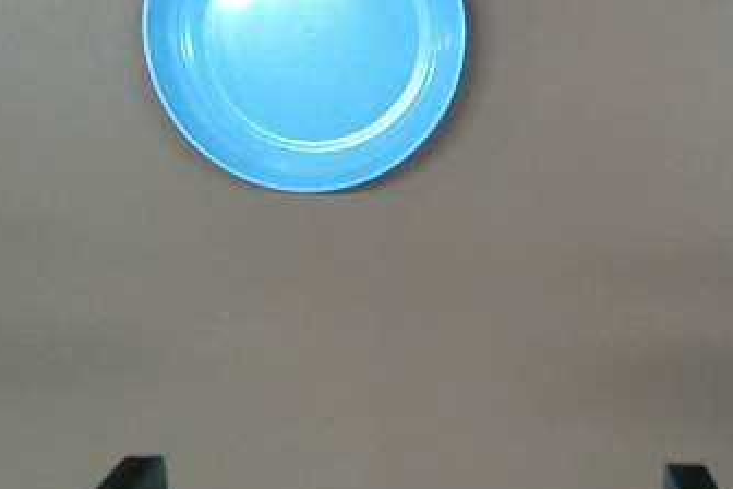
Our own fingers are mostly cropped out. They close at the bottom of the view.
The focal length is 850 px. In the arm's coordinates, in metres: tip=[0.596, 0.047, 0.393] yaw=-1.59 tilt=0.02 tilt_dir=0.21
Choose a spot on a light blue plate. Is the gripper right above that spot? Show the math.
Light blue plate: at (304, 27)
Where the gripper would land: (459, 209)
Offset right in the picture ≈ -0.097 m
Offset up in the picture ≈ 0.118 m
Picture right, in the arm's axes = (cos(yaw), sin(yaw)) = (cos(-1.59), sin(-1.59)) = (-0.019, -1.000)
Picture up, in the arm's axes = (-sin(yaw), cos(yaw)) = (1.000, -0.019)
Move = offset right × picture right + offset up × picture up = -0.097 × (-0.019, -1.000) + 0.118 × (1.000, -0.019) = (0.120, 0.095) m
Goal = tip + move = (0.596, 0.047) + (0.120, 0.095) = (0.716, 0.142) m
Length of the move = √(0.120² + 0.095²) = 0.153 m
Lined up (within 0.02 m)? 0.153 ≥ 0.02, so no
